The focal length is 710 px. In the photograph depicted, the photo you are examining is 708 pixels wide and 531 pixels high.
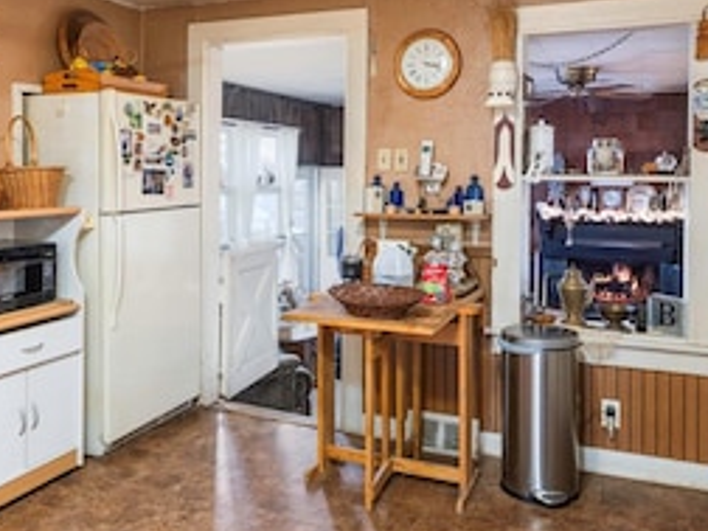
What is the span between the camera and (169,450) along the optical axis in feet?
12.1

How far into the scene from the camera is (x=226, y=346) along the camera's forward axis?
4.58m

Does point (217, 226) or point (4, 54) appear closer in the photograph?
point (4, 54)

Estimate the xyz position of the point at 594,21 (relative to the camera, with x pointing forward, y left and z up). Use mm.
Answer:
(3263, -1104, 1153)

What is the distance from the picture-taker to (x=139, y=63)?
4231 millimetres

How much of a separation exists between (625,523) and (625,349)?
754 millimetres

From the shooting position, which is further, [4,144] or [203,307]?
[203,307]

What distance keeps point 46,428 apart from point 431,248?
6.47 ft

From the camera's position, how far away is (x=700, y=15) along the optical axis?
311 centimetres

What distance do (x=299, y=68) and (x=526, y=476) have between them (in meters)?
3.37

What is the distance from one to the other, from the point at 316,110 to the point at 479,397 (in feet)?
14.3

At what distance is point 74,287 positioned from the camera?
338cm

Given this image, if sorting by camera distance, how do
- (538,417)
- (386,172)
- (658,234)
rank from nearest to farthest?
(538,417)
(386,172)
(658,234)

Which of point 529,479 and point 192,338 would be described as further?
point 192,338

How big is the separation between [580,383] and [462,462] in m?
0.70

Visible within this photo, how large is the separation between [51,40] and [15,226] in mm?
1006

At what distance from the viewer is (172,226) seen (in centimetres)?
389

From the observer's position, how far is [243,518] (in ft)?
9.88

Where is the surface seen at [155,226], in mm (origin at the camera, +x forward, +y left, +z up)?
(3753, 1068, 230)

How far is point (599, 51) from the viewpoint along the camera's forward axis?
444 centimetres

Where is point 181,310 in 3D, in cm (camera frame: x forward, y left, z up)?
(405, 99, -23)

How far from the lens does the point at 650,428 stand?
3430 mm

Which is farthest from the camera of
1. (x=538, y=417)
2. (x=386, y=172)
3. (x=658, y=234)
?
(x=658, y=234)
